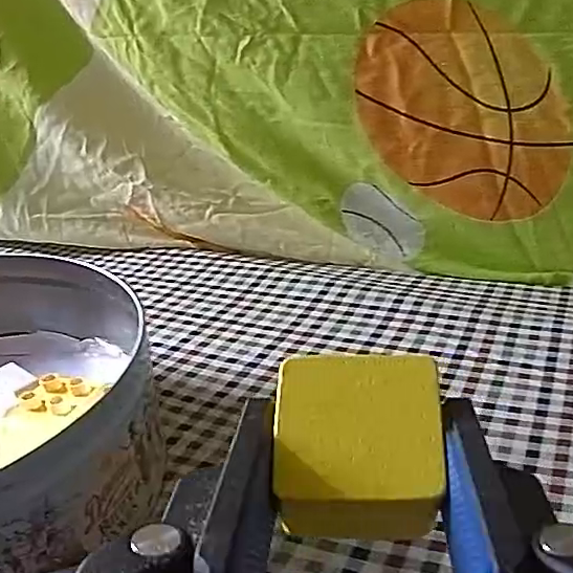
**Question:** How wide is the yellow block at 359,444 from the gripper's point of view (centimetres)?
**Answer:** About 2.8 cm

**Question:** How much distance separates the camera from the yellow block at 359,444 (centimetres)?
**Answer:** About 10.3 cm

